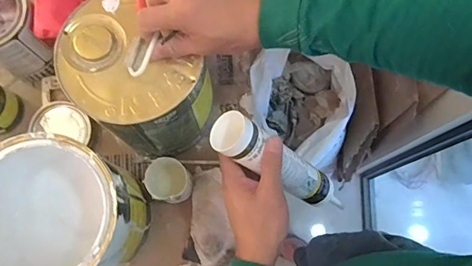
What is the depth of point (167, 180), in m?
0.552
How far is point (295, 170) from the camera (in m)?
0.501
